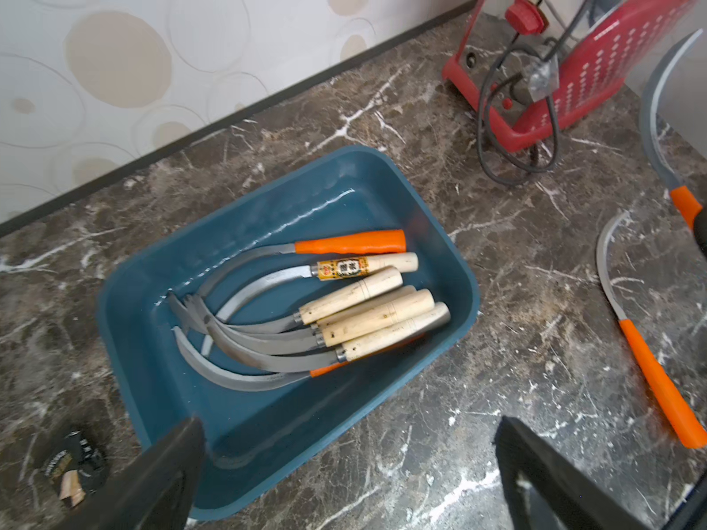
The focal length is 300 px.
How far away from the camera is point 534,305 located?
1.318ft

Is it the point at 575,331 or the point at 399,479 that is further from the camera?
the point at 575,331

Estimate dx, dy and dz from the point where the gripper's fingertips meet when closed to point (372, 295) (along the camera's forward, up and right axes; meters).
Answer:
(0.255, 0.016, 0.023)

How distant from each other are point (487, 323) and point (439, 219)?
14.8 centimetres

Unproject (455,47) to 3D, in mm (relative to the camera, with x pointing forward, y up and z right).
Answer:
(533, 367, 184)

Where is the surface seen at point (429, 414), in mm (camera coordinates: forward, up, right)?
(350, -164, 89)

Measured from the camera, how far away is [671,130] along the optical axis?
51.6 centimetres

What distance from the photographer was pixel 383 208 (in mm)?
407

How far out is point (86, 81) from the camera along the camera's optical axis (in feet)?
1.111

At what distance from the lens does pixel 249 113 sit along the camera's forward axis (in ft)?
1.507

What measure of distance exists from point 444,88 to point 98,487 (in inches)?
26.44

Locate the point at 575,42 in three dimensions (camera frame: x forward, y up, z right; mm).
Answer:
(323, 227, 241)

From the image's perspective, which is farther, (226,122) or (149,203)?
(226,122)

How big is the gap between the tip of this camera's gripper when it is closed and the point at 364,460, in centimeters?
28.2

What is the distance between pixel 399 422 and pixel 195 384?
23.7cm

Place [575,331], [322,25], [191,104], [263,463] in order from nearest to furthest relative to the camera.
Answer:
[263,463] < [575,331] < [191,104] < [322,25]

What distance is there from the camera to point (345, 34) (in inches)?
19.59

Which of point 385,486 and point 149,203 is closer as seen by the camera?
point 385,486

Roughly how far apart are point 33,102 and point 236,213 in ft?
0.819

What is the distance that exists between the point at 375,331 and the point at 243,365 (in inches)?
6.22

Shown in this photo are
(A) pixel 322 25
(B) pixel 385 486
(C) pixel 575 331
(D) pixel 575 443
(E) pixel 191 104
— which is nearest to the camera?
(B) pixel 385 486

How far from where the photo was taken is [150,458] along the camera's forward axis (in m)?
0.073

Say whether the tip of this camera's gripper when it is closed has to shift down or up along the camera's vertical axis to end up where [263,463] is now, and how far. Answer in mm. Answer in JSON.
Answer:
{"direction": "down", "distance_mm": 136}

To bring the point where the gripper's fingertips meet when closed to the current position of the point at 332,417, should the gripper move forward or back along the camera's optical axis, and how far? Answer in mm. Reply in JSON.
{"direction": "forward", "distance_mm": 209}

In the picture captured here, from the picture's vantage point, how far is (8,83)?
0.987 ft

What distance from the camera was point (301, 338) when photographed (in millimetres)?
335

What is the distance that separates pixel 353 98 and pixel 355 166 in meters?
0.165
